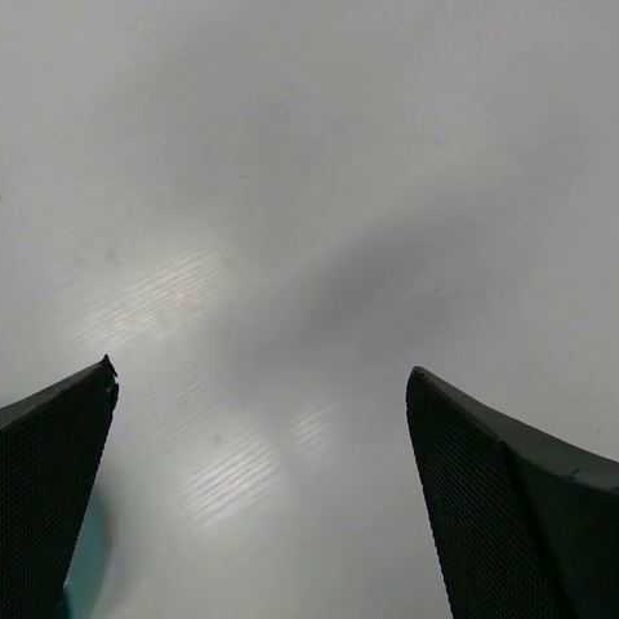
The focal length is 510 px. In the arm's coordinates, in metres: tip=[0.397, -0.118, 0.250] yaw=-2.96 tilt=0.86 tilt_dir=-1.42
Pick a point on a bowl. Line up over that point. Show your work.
Bowl: at (81, 583)
Spot straight below the gripper: (260, 330)
Gap right in the image ≈ -0.139 m
Gap up in the image ≈ -0.202 m
Image right, in the arm's axes = (cos(yaw), sin(yaw)) = (cos(-2.96), sin(-2.96)) = (-0.984, -0.181)
Image up, in the arm's axes = (-sin(yaw), cos(yaw)) = (0.181, -0.984)
Move = gap right × image right + gap up × image up = -0.139 × (-0.984, -0.181) + (-0.202) × (0.181, -0.984) = (0.100, 0.224) m
Goal = tip + move = (0.397, -0.118) + (0.100, 0.224) = (0.497, 0.106) m
Length of the move = √(0.100² + 0.224²) = 0.245 m
Already lined up (within 0.02 m)? 0.245 ≥ 0.02, so no
